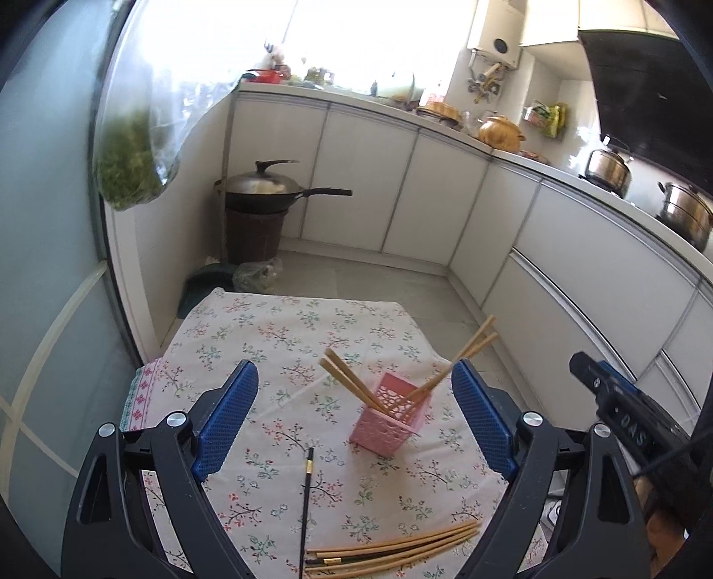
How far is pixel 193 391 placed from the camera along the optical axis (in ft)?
1.144

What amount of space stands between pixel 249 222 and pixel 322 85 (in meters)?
1.083

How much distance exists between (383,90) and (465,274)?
1.108 metres

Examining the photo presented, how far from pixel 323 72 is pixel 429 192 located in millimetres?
1019

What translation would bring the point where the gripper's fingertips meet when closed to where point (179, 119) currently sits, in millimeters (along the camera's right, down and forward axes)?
(-160, -191, 44)

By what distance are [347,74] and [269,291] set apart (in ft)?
4.597

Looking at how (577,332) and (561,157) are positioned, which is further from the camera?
(561,157)

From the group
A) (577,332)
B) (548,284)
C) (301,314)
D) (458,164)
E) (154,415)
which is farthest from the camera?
(458,164)

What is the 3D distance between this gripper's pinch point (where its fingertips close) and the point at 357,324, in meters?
0.448

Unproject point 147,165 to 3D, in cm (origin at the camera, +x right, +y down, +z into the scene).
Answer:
(-18.0, -10.8, 16.7)

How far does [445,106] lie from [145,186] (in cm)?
144.0

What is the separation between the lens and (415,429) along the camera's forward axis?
0.292m

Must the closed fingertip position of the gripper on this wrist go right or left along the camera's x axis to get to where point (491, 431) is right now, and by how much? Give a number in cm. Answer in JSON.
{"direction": "right", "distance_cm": 4.7}

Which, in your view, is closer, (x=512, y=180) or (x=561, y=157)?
(x=512, y=180)

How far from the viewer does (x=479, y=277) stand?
3.900ft

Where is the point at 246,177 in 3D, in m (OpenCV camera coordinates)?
(-0.391, -0.401, 0.863)

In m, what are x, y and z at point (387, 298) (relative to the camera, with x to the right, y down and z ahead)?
(0.141, 0.033, 1.217)

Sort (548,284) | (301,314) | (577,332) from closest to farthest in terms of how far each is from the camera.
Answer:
(301,314) < (577,332) < (548,284)

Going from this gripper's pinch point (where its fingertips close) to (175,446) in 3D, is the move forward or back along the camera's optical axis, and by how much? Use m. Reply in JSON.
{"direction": "back", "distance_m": 0.073}

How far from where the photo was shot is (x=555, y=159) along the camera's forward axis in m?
1.209

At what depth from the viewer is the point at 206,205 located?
0.920 meters

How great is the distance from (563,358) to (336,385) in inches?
28.93

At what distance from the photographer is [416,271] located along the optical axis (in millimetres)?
1477

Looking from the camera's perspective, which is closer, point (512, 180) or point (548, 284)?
point (548, 284)

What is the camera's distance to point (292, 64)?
1.189 m

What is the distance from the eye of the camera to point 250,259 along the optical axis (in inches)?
39.80

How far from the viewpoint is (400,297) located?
1.241m
